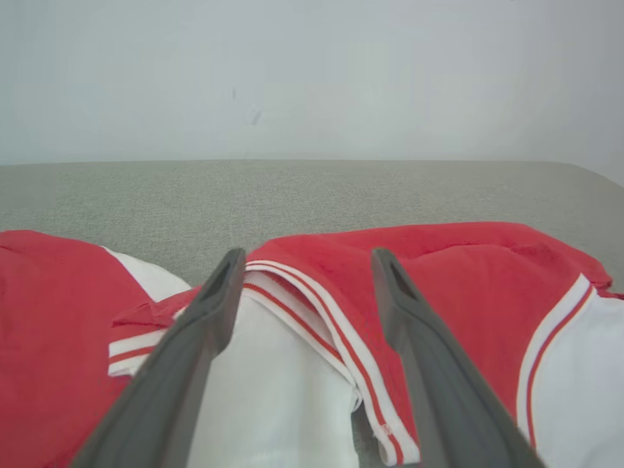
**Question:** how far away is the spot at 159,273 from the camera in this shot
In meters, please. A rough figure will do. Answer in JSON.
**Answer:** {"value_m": 0.19}

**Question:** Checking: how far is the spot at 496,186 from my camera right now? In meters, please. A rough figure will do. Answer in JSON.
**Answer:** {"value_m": 0.42}

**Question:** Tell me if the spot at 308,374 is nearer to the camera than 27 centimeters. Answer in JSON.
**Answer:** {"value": true}

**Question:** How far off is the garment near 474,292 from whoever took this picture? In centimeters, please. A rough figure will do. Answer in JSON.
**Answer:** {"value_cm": 20}

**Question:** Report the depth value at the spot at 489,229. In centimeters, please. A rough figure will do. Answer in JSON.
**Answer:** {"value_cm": 27}

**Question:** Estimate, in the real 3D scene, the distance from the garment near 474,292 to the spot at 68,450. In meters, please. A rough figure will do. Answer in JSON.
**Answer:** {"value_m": 0.22}

